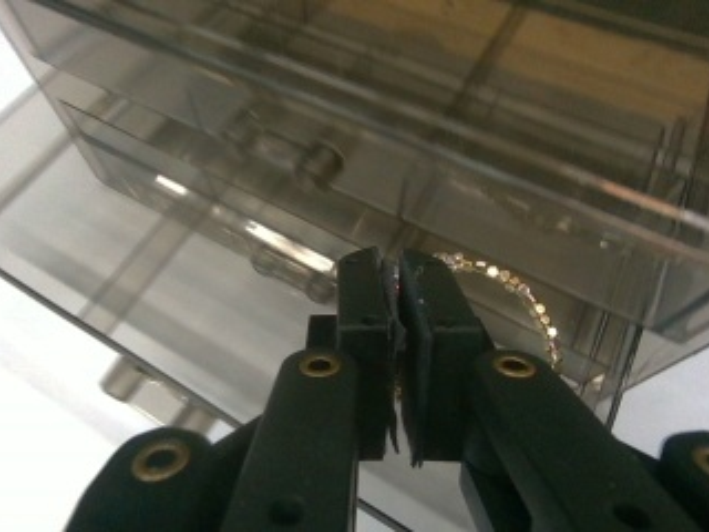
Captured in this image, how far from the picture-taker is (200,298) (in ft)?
0.669

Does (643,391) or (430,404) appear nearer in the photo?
(430,404)

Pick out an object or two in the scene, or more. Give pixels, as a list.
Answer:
- thin gold beaded bracelet [523, 300]

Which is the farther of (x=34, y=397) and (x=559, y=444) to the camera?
(x=34, y=397)

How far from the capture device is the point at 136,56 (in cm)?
14.1

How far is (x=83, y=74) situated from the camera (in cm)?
16.2

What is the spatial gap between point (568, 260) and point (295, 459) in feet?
0.305

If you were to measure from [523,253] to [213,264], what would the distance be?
137 mm

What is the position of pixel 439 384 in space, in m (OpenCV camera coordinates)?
(0.013, 0.019, 0.076)

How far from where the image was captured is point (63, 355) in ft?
0.625

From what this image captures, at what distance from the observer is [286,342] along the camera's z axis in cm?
19.5

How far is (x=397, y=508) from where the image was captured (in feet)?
0.547

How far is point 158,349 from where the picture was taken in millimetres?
192

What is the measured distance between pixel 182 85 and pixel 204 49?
0.016m

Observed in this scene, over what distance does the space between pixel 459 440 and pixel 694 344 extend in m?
0.080

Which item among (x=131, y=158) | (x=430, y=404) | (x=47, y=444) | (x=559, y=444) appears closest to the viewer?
(x=559, y=444)

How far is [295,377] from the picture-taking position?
0.227 feet

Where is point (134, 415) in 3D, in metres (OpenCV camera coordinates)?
(-0.084, 0.057, 0.179)
